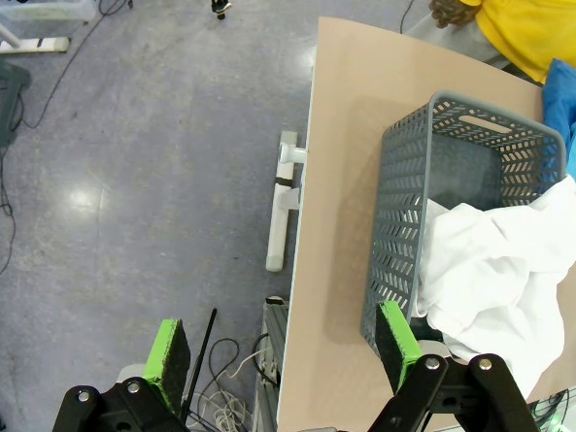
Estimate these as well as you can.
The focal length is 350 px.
Point [9, 48] is farther from the camera than point [371, 393] by 60 cm.
Of the two, point [343, 290] and point [183, 254], the farther is point [183, 254].
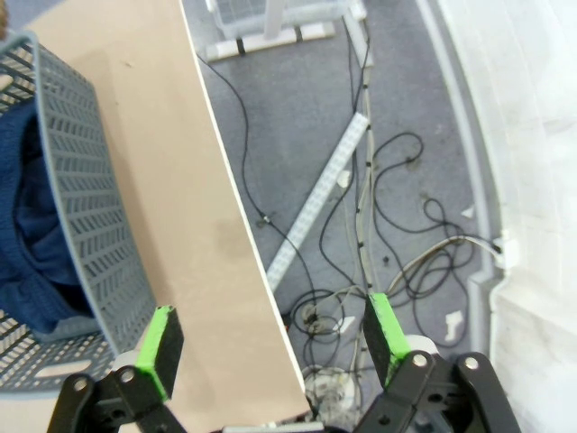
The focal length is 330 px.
Point [405, 331] is farther from the camera than point [286, 58] by 18 cm.
Of the two, point [84, 52] and point [550, 301], the farther is point [550, 301].
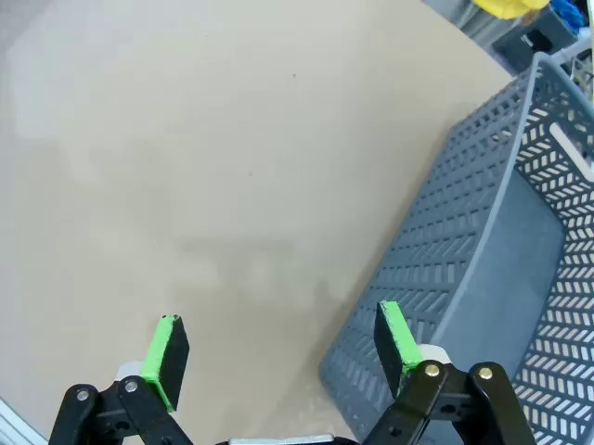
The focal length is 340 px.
Of the two, point [435, 158] and point [358, 384], the farther is point [435, 158].
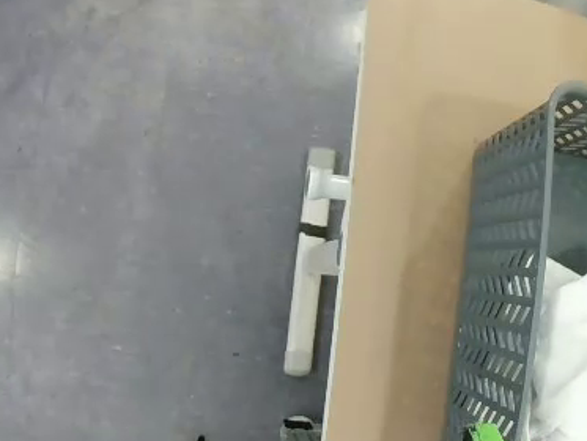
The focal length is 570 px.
Of the two, point [257, 375] and point [531, 133], the farther is point [257, 375].
